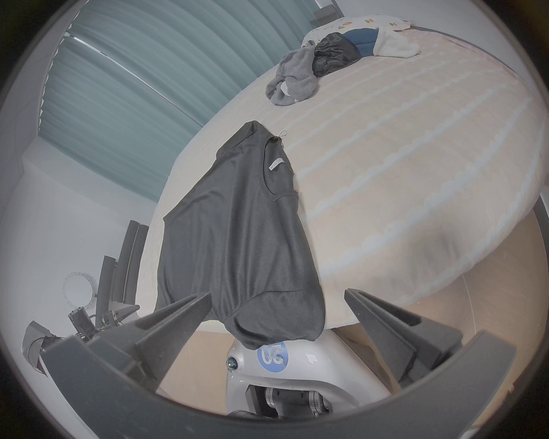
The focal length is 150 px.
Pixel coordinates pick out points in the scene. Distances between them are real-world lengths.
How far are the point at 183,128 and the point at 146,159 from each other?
76.1cm

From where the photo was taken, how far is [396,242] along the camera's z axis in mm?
129

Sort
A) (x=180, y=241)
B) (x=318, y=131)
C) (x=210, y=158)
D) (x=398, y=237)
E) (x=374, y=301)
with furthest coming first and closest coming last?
(x=210, y=158) → (x=180, y=241) → (x=318, y=131) → (x=398, y=237) → (x=374, y=301)

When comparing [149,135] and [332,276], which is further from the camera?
[149,135]

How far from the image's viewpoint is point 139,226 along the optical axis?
1.79 m

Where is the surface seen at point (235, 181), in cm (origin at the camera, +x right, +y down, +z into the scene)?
(-9.0, -8.7, 33.0)

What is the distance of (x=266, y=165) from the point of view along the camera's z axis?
0.29 metres

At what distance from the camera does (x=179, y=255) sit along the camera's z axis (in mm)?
388

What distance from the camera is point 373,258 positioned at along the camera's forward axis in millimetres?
138

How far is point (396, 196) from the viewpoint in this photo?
0.465 ft

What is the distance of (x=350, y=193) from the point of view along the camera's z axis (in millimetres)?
179

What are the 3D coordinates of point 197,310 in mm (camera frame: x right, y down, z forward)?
(-44, 53, 72)

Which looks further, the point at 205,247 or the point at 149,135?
the point at 149,135

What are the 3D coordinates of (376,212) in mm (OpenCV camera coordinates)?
(118, -8, 151)

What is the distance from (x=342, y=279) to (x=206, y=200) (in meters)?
0.39

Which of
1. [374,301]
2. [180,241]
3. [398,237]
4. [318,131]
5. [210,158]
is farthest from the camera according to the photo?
[210,158]

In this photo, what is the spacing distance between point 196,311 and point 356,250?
0.16m

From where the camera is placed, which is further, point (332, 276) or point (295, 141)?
point (295, 141)

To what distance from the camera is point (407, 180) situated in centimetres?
13.8

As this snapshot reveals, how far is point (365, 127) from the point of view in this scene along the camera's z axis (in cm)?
19.7

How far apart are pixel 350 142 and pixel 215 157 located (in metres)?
0.48

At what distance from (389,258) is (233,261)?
227 mm

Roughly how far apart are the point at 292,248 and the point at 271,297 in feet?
0.23
